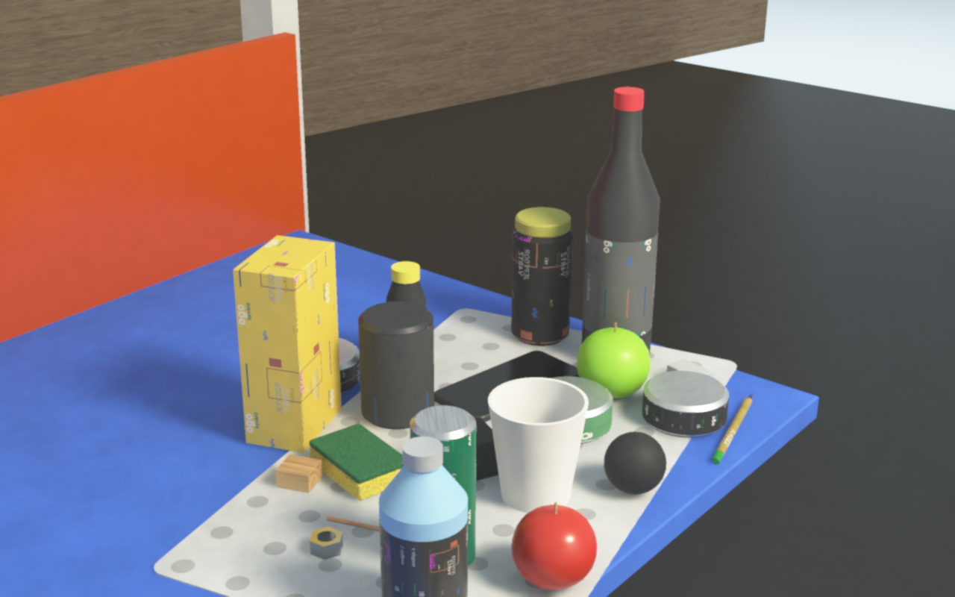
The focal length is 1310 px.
For a two-finger grasp, how wide is the jar?
6.5cm
Along its longest axis, how long is the jar?
15.4cm
Okay, the bottle at x=423, y=527 versus the jar: which one's closer to the camera?
The bottle
